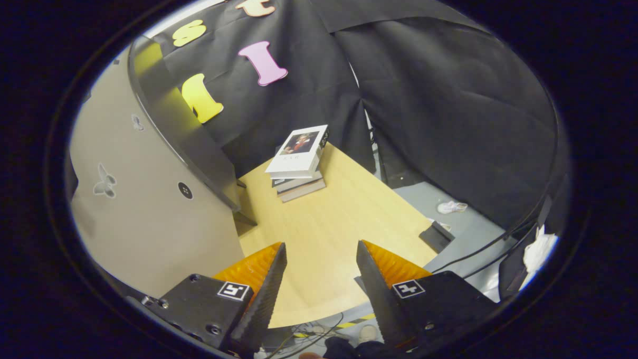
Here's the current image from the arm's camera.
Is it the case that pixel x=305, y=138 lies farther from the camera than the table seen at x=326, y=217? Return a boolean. true
